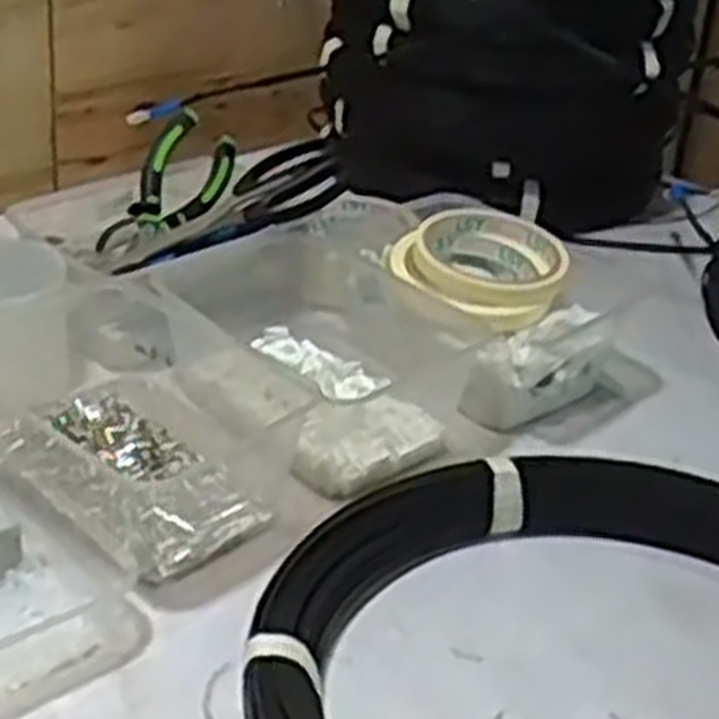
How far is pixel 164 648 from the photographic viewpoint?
1.746ft

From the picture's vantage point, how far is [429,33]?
866 millimetres

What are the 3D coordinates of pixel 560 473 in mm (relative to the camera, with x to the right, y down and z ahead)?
(102, 58, 632)

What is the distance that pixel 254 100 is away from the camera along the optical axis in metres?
1.206

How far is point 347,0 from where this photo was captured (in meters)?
0.934

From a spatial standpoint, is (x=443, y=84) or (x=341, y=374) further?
(x=443, y=84)

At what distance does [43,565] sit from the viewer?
56.4cm

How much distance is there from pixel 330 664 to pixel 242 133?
77.3cm

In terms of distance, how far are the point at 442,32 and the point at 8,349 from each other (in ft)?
1.295

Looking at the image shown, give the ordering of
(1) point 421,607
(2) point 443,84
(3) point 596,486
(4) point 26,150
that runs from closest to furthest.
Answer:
(1) point 421,607, (3) point 596,486, (2) point 443,84, (4) point 26,150

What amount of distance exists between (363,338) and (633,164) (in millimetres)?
320

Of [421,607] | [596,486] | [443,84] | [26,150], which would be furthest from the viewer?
[26,150]

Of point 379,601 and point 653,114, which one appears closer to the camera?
point 379,601

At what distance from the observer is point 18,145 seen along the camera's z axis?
103.1 cm

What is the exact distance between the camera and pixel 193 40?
1.114m

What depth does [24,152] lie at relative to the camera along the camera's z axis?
1.038 metres

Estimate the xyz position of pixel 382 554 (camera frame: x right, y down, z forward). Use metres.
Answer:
(0.010, 0.090, 0.569)

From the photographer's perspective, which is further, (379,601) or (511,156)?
(511,156)

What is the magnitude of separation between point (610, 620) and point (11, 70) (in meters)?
0.680

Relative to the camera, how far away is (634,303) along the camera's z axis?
806 millimetres

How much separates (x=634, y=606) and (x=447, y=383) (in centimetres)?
17.9

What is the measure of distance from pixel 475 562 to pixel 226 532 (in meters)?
0.121

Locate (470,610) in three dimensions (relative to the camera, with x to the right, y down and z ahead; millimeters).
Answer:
(51, 115, 566)
